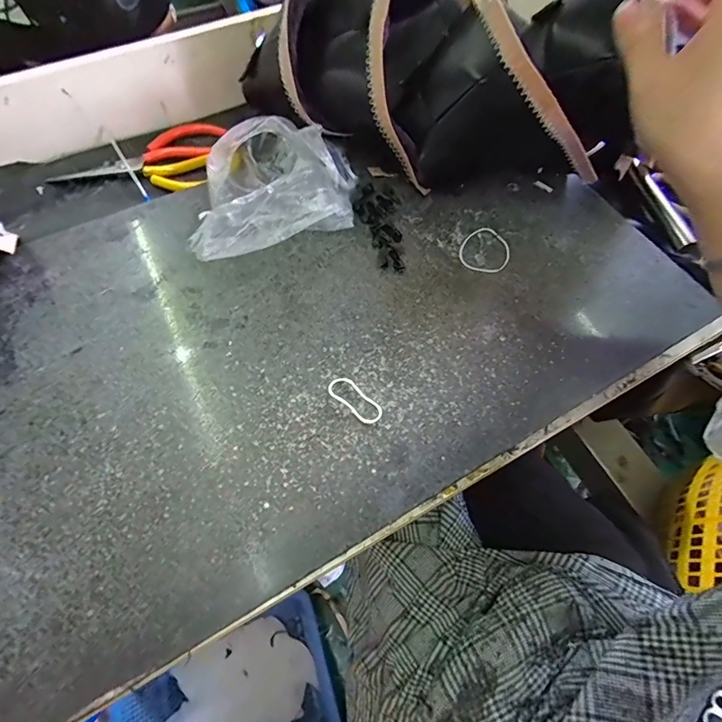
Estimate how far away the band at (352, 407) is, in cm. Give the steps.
Edge pixels: (331, 380), (379, 421)
Physical size ≈ 5.2 cm
Size in the image = sqrt((379 - 331)^2 + (421 - 380)^2) = 63 px
Focal length ≈ 410 px
Distance = focal length * physical size / size in the image = 410 * 5.2 / 63 = 33.8 cm
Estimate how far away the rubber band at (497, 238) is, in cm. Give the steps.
Edge pixels: (458, 250), (510, 250)
Physical size ≈ 5.3 cm
Size in the image = 510 - 458 = 52 px
Distance = focal length * physical size / size in the image = 410 * 5.3 / 52 = 41.8 cm
